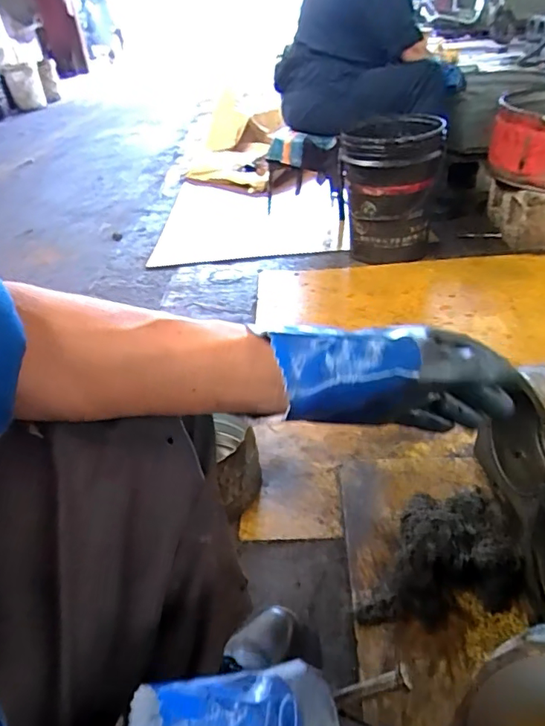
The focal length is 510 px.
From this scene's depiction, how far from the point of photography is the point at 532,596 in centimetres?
70.3

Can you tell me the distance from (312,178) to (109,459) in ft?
6.69

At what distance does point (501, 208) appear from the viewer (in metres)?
1.86

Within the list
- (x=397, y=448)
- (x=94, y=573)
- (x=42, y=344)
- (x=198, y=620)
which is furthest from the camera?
(x=397, y=448)

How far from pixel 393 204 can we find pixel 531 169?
17.56 inches

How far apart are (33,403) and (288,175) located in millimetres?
2123

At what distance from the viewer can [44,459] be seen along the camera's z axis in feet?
1.25

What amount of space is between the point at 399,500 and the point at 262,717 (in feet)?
2.00

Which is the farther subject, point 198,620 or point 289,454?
point 289,454

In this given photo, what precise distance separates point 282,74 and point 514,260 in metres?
1.12

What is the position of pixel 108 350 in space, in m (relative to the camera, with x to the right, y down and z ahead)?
(-0.108, -0.007, 0.333)

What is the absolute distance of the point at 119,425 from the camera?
0.38m

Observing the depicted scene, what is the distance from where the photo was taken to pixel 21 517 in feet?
1.22

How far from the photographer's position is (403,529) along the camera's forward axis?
78.3 cm

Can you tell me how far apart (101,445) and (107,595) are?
116 mm

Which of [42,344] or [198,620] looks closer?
[42,344]

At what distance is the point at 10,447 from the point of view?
1.233ft

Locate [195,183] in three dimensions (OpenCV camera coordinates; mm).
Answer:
(-419, -961, 2809)

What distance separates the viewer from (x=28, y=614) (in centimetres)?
35.6

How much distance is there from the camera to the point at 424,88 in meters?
1.78

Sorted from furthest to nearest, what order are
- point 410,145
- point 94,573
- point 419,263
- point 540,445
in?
1. point 419,263
2. point 410,145
3. point 540,445
4. point 94,573

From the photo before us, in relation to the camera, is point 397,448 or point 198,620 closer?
point 198,620

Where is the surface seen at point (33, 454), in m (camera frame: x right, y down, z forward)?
(-0.182, 0.070, 0.379)
